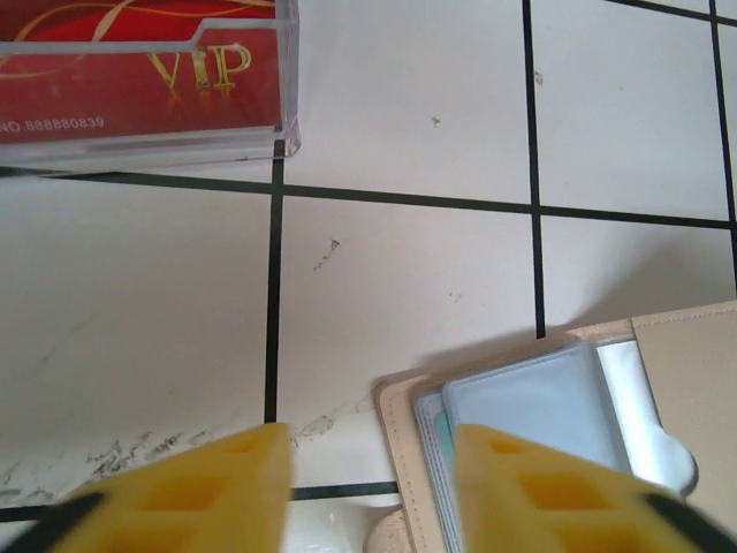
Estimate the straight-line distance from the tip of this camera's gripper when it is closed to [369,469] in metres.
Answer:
0.062

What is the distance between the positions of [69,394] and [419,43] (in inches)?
6.72

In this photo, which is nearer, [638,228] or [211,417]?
[211,417]

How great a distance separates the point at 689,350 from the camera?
182 millimetres

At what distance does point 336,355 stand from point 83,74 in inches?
4.22

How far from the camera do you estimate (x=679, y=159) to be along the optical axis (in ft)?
0.649

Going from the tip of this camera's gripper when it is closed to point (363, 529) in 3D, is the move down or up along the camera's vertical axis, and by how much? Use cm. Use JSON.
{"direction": "down", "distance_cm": 4.4}

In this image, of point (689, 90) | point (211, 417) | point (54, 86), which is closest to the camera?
point (54, 86)

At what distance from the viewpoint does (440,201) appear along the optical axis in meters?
0.169

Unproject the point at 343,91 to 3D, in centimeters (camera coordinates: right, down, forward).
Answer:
(-0.8, -6.8, 16.5)

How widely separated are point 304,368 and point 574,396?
0.096 metres

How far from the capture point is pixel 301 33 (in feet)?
0.538

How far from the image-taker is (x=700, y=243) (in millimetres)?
195

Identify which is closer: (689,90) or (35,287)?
(35,287)

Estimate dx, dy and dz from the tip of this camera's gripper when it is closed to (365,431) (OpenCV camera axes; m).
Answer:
(-0.002, 0.016, 0.057)

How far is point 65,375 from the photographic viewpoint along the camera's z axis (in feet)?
0.439

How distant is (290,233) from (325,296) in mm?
24

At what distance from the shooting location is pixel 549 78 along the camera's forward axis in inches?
7.36

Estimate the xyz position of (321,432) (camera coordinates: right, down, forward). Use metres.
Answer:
(-0.014, 0.050, 0.148)

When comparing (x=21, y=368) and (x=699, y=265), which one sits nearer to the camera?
(x=21, y=368)

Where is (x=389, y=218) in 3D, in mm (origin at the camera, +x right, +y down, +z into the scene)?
(8, -22, 163)

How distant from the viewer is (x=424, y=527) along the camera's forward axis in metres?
0.145

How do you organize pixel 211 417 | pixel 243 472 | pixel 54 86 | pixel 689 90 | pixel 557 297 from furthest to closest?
1. pixel 689 90
2. pixel 557 297
3. pixel 211 417
4. pixel 54 86
5. pixel 243 472

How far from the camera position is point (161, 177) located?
0.147 m

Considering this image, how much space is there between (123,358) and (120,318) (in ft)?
0.041

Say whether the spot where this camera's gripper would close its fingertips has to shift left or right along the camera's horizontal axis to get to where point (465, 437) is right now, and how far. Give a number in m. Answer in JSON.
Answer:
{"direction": "right", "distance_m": 0.017}

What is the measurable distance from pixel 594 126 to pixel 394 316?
11.9 cm
